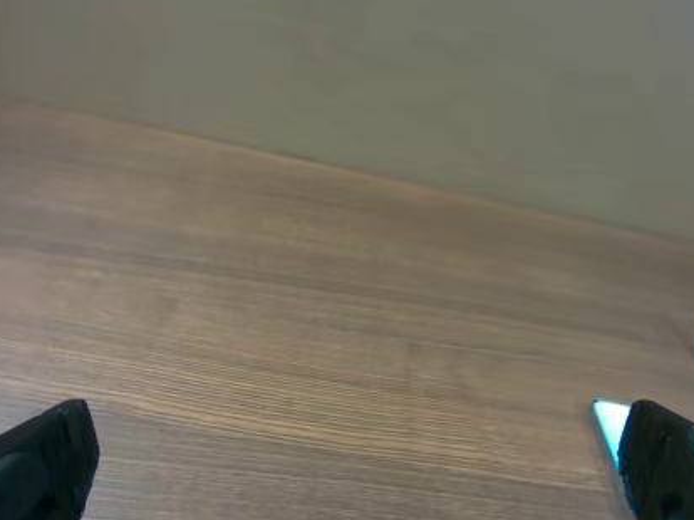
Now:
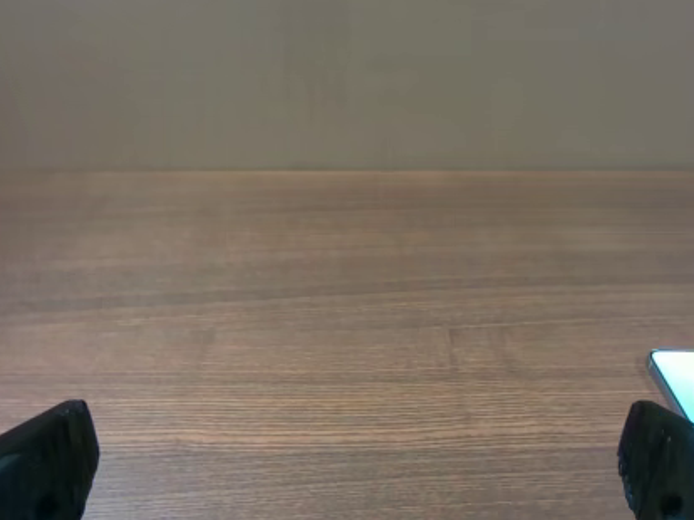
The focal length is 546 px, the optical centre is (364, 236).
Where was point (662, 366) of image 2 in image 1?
[601, 415]
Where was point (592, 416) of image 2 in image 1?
[530, 452]
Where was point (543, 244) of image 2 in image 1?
[509, 278]
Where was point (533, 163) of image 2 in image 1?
[511, 198]
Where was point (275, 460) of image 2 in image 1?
[219, 441]
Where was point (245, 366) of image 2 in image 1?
[202, 341]
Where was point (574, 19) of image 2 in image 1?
[579, 70]
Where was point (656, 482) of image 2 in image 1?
on the gripper
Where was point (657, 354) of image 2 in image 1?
[599, 404]
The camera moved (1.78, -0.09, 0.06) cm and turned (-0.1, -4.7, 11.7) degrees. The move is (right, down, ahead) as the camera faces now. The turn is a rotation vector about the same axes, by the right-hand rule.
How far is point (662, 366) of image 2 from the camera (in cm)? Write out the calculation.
Match in image 1: (601, 415)
Lens distortion: small
Corrected for the turn = (601, 415) rotated by (0.1, 4.7, -11.7) degrees = (689, 363)
Parallax in x = 689 - 662 = 27 px
Pixels from centre = 689 - 364 = 325 px
Depth = (focal length * move right - pixels from centre * move ahead) / parallax = (546 * 1.78 - 325 * 0.06) / 27 = (971.88 - 19.5) / 27 = 952.38 / 27 = 35.3 cm
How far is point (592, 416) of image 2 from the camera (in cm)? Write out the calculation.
Match in image 1: (530, 452)
Lens distortion: small
Corrected for the turn = (530, 452) rotated by (0.1, 4.7, -11.7) degrees = (622, 414)
Parallax in x = 622 - 592 = 30 px
Pixels from centre = 622 - 364 = 258 px
Depth = (focal length * move right - pixels from centre * move ahead) / parallax = (546 * 1.78 - 258 * 0.06) / 30 = (971.88 - 15.48) / 30 = 956.4 / 30 = 31.9 cm
